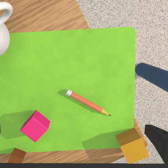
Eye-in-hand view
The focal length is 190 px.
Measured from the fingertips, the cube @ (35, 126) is 20.3 cm away.
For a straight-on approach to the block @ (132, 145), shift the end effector 10.3 cm to the right and 11.3 cm down.
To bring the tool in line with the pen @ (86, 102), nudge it right.
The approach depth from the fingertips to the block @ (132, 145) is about 17.0 cm.
